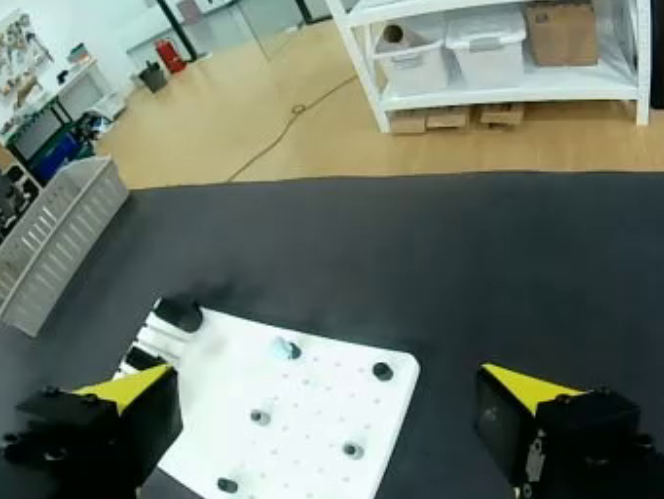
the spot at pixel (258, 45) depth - 3.47 meters
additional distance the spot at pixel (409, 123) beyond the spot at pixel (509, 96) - 0.32 meters
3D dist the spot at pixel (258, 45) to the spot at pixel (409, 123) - 2.43 meters
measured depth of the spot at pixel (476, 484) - 0.21 meters
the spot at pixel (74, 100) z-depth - 3.73 meters
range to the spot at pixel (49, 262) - 0.54 meters
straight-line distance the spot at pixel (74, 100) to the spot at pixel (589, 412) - 4.97 meters
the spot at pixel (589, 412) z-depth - 0.07 meters
